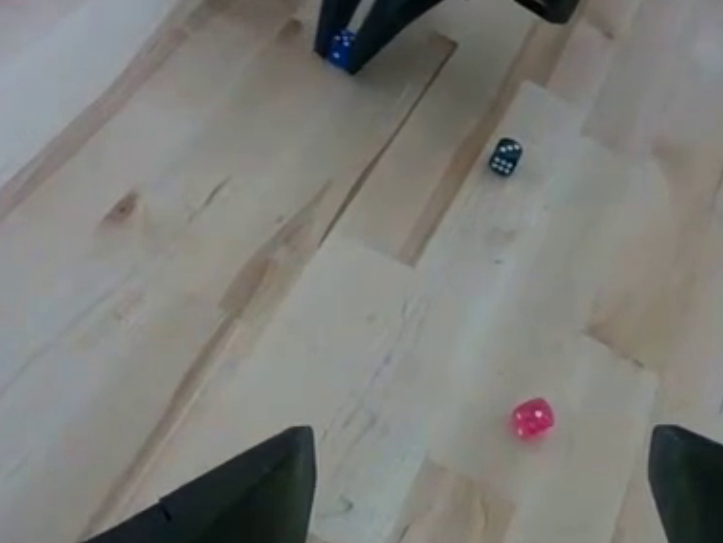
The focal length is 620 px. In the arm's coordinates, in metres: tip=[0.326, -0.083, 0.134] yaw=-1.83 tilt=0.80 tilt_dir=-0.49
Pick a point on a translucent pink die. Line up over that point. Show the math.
Translucent pink die: at (532, 419)
Where the gripper would land: (370, 541)
Error right in the image ≈ 0.066 m
Error up in the image ≈ 0.051 m
Image right, in the arm's axes = (cos(yaw), sin(yaw)) = (cos(-1.83), sin(-1.83)) = (-0.256, -0.967)
Image up, in the arm's axes = (-sin(yaw), cos(yaw)) = (0.967, -0.256)
Move = error right * image right + error up * image up = 0.066 * (-0.256, -0.967) + 0.051 * (0.967, -0.256) = (0.032, -0.077) m
Target = tip + move = (0.326, -0.083) + (0.032, -0.077) = (0.358, -0.160) m
Distance to move = sqrt(0.032^2 + (-0.077)^2) = 0.083 m
Lined up already (within 0.02 m)? 0.083 >= 0.02, so no
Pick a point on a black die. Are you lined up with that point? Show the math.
Black die: at (503, 157)
Where the gripper would land: (370, 541)
Error right in the image ≈ 0.062 m
Error up in the image ≈ 0.193 m
Image right, in the arm's axes = (cos(yaw), sin(yaw)) = (cos(-1.83), sin(-1.83)) = (-0.256, -0.967)
Image up, in the arm's axes = (-sin(yaw), cos(yaw)) = (0.967, -0.256)
Move = error right * image right + error up * image up = 0.062 * (-0.256, -0.967) + 0.193 * (0.967, -0.256) = (0.171, -0.109) m
Target = tip + move = (0.326, -0.083) + (0.171, -0.109) = (0.497, -0.192) m
Distance to move = sqrt(0.171^2 + (-0.109)^2) = 0.203 m
Lined up (within 0.02 m)? 0.203 >= 0.02, so no
